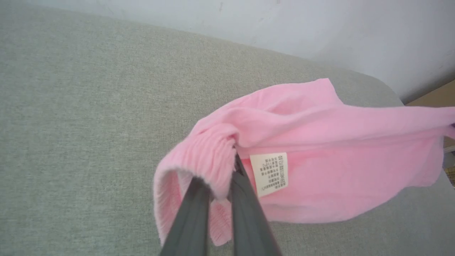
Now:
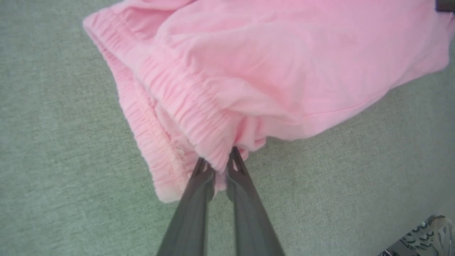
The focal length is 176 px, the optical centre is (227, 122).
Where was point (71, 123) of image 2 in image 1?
[98, 207]
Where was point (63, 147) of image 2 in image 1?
[85, 225]
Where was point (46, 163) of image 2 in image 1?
[66, 236]
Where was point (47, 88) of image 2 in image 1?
[89, 172]
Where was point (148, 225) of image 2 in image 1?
out of view
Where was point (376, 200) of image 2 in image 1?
out of view
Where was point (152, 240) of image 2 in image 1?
out of view
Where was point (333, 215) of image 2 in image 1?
out of view
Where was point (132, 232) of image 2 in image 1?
out of view
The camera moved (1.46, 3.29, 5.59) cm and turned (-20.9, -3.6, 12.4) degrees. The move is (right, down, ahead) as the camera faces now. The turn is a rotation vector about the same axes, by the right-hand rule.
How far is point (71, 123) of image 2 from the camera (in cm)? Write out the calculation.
In image 1: (98, 207)
Lens distortion: too large to triangulate
Estimated depth ≈ 10.8 cm
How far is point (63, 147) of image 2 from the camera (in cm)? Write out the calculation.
In image 1: (85, 225)
Lens distortion: too large to triangulate
Estimated depth ≈ 10.5 cm
